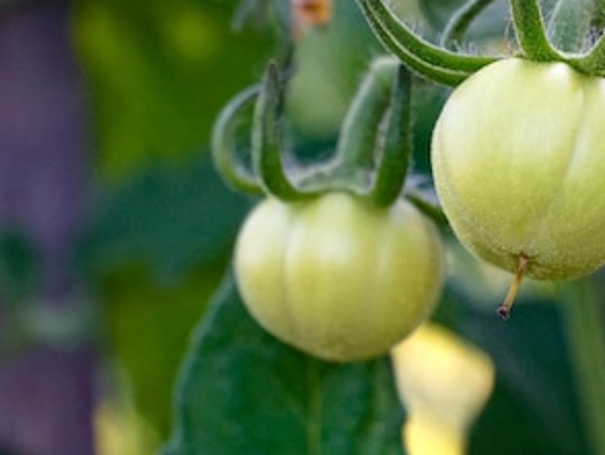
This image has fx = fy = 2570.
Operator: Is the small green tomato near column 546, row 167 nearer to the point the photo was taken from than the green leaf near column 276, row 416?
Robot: yes
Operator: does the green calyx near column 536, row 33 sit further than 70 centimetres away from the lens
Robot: no
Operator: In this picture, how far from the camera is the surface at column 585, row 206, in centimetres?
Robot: It's about 27.2 centimetres away.
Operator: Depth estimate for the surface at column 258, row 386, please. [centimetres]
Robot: I'd say 32.9 centimetres.
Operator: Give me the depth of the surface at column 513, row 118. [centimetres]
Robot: It's about 27.2 centimetres away.
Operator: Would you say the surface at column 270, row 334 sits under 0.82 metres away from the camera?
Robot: yes
